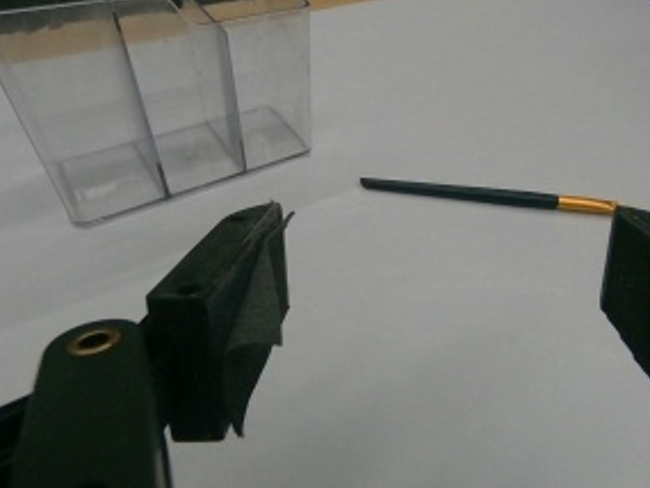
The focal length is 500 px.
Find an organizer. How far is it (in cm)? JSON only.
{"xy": [142, 37], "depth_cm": 19.7}
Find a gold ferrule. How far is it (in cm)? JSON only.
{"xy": [575, 204], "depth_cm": 27.3}
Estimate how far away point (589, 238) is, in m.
0.262
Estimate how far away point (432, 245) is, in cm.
24.7
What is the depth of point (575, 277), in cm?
24.0
